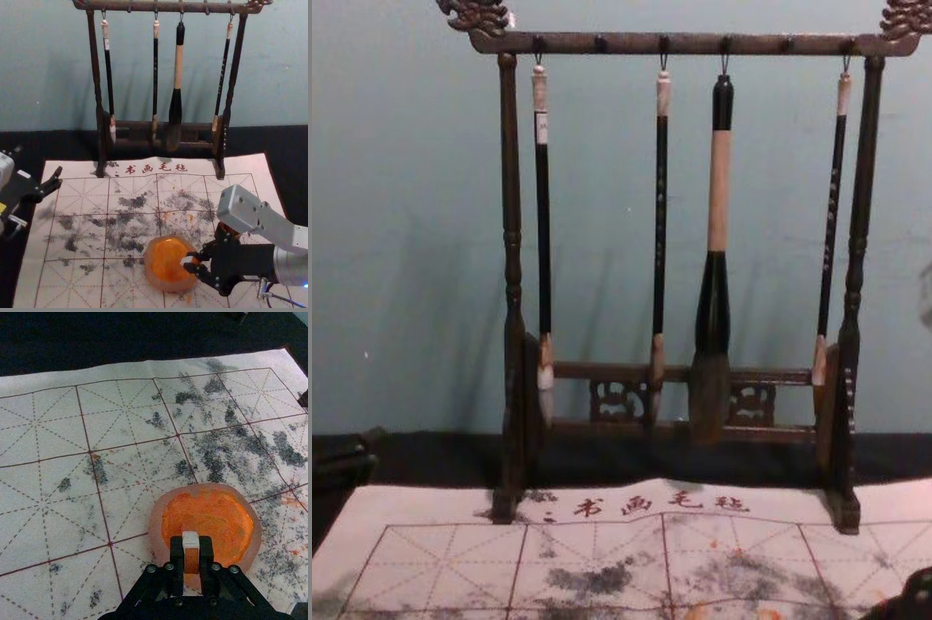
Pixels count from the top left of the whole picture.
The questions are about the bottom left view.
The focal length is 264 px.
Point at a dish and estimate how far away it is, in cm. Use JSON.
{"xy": [160, 530], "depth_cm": 22.1}
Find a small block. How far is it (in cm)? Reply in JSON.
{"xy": [191, 542], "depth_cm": 14.8}
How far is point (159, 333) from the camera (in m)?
0.413
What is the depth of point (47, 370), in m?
0.326
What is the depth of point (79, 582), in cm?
20.5
